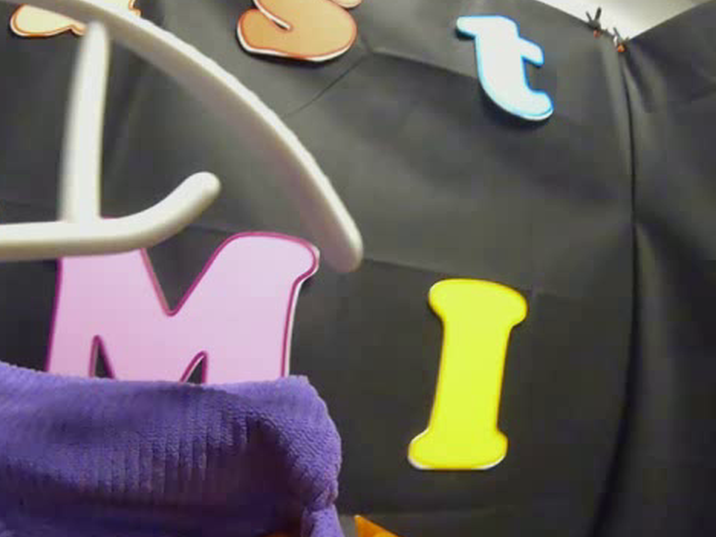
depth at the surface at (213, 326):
564 millimetres.
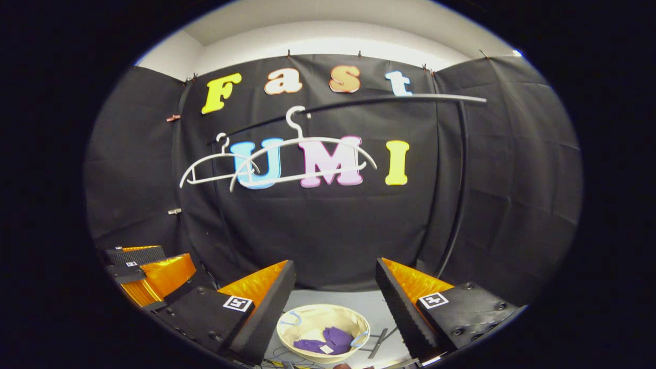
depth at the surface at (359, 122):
917 millimetres.
